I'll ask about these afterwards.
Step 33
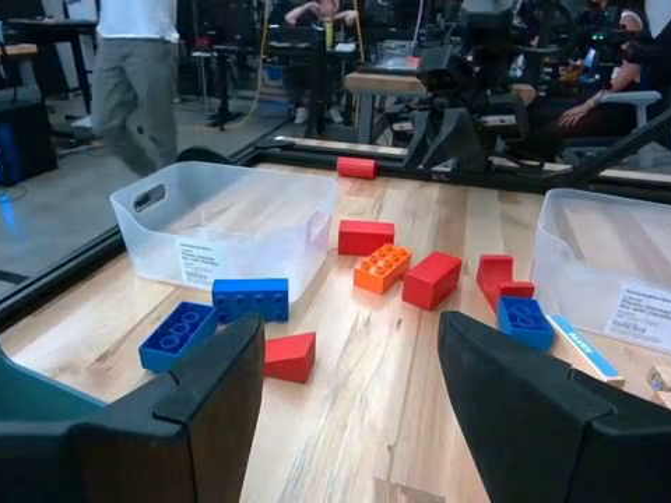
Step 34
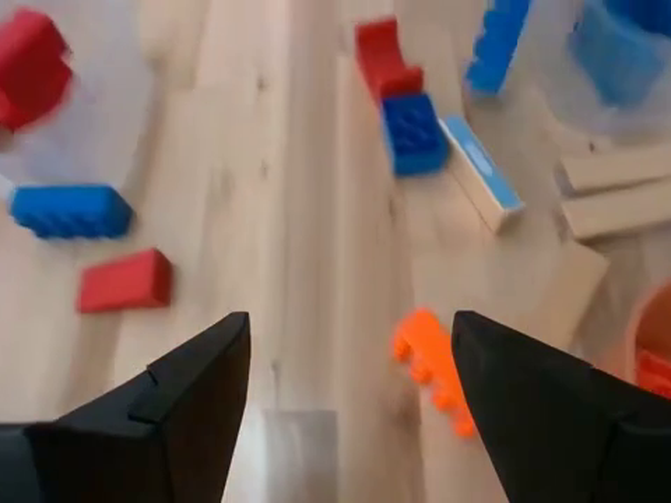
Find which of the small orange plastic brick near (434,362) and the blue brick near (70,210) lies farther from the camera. blue brick
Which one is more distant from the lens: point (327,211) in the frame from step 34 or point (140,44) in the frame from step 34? point (140,44) in the frame from step 34
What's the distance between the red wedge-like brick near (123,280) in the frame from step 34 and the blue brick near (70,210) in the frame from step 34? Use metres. 0.06
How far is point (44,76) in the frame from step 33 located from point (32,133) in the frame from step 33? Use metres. 1.45
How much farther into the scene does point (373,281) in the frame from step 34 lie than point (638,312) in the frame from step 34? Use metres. 0.10
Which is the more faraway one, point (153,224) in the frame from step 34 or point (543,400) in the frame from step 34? point (153,224) in the frame from step 34
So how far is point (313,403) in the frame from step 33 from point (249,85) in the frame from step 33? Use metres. 5.15
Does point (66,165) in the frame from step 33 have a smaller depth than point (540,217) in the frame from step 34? No
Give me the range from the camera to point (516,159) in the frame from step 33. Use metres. 0.78
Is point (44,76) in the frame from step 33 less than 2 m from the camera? No
